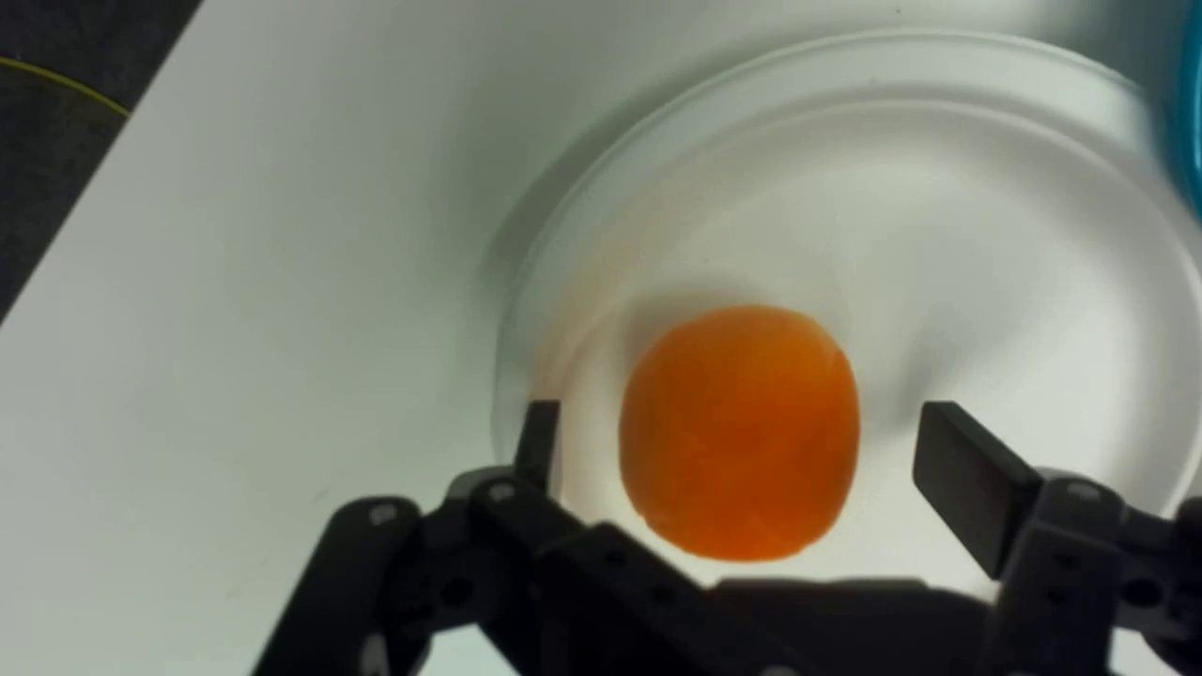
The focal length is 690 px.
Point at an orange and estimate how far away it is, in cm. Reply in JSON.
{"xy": [740, 409], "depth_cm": 13.6}
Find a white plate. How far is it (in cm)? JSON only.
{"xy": [903, 184], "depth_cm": 15.2}
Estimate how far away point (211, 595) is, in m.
0.23
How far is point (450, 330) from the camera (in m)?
0.18
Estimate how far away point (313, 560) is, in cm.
10.0
